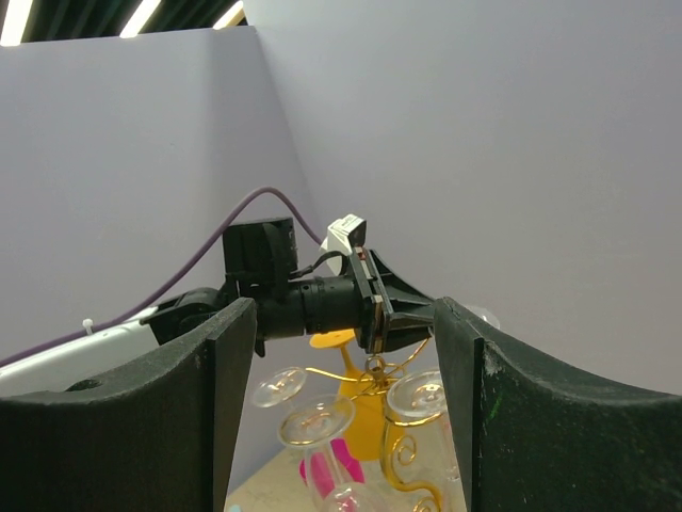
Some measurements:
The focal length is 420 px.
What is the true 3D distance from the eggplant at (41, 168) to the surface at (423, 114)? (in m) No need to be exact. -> Can't see any eggplant
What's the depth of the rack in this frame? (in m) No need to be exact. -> 0.44 m
